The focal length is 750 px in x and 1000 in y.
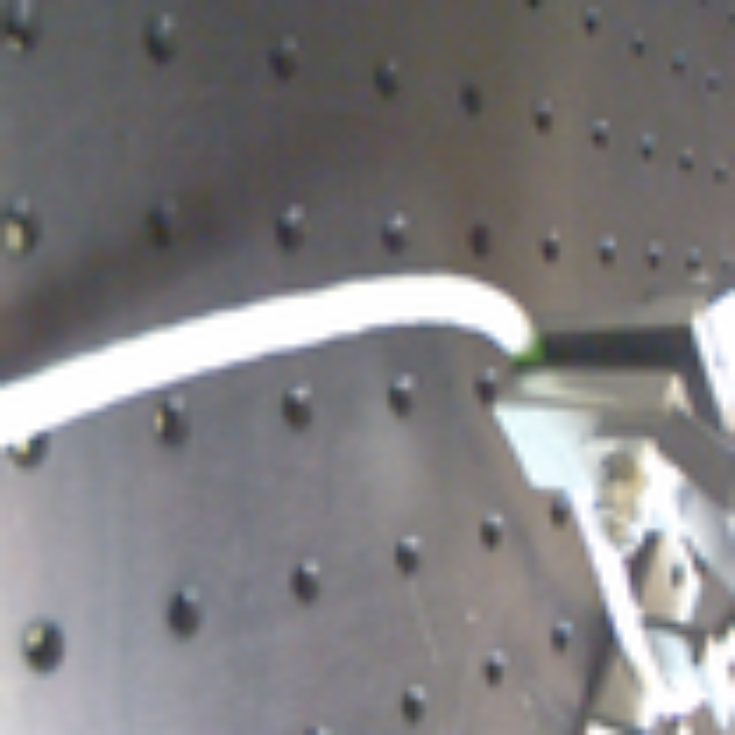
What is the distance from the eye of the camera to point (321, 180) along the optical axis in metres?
0.142

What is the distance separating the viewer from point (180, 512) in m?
0.123

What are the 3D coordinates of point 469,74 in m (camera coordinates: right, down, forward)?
(0.023, -0.051, 0.167)

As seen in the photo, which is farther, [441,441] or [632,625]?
[632,625]

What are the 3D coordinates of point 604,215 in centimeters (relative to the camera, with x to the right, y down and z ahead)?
(6.4, -3.1, 19.7)

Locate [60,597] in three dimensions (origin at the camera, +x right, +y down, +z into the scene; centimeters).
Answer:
(-4.8, 2.7, 11.0)

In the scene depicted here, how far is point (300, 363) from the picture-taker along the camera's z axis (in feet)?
0.452

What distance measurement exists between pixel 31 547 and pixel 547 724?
0.130 meters

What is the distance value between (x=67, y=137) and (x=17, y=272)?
0.018 meters

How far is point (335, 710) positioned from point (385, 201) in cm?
7.7

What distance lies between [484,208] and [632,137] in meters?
0.068

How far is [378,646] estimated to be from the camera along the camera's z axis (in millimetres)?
147

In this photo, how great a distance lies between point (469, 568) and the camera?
16.3 centimetres

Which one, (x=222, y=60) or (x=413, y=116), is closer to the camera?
(x=222, y=60)

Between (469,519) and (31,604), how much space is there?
94 millimetres

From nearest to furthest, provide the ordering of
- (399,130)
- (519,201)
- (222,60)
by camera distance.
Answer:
(222,60), (399,130), (519,201)

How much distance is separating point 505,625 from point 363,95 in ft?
0.311

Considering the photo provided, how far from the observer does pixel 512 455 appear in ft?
0.563

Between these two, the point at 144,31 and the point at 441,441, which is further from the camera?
the point at 441,441

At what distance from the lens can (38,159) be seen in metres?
0.110

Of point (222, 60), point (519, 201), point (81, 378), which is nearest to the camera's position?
point (81, 378)

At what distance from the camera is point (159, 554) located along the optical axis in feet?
0.394

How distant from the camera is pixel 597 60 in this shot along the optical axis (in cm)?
19.8
